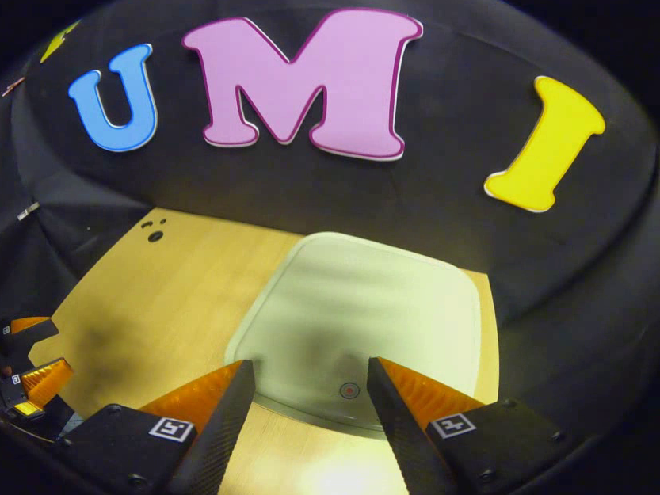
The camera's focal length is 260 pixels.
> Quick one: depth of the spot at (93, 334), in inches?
14.8 in
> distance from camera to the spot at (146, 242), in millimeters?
636 mm
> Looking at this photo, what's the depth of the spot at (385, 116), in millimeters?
311 mm
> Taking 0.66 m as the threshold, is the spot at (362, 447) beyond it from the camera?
No
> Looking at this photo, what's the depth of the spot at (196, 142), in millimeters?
414 mm
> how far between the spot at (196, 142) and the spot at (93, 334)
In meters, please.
0.553 m
